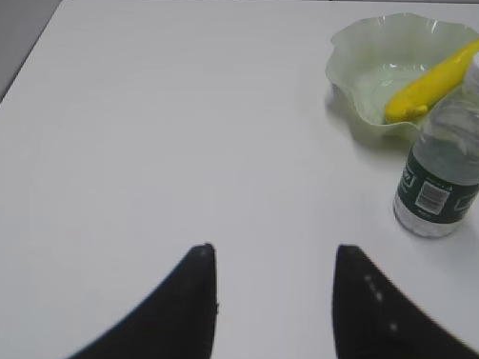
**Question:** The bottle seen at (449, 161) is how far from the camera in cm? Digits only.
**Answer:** 34.7

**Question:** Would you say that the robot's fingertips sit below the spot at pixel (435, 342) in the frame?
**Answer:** no

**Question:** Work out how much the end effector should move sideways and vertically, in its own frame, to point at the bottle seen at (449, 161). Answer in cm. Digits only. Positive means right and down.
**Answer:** (13.3, 5.4)

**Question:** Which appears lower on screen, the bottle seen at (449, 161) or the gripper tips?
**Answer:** the gripper tips

